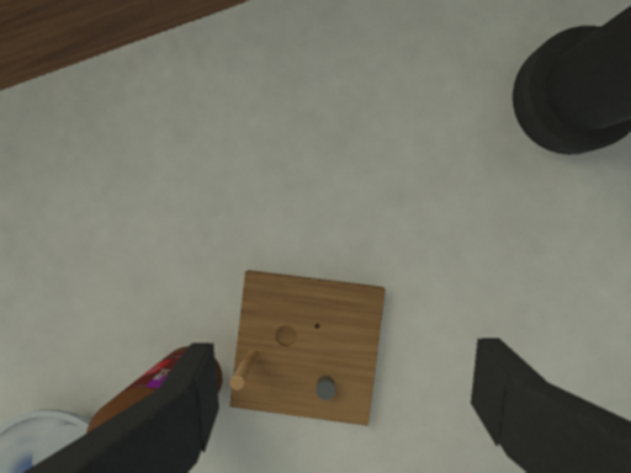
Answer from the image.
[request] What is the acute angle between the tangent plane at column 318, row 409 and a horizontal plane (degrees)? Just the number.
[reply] 0
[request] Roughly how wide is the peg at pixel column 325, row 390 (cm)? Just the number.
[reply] 1.4
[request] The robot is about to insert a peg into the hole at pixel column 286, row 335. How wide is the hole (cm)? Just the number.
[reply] 1.7
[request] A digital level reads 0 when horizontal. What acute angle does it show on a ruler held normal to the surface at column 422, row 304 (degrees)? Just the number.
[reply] 90
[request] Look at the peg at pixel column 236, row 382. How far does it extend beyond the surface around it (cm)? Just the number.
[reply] 5.3
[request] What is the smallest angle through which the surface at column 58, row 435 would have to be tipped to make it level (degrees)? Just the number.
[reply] 1
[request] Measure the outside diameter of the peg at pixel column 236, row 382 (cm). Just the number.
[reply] 0.9
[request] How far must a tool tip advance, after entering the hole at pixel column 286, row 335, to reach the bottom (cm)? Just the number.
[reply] 0.4
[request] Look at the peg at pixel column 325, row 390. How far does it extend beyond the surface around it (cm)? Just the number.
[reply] 1.1
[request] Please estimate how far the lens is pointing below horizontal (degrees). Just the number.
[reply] 87
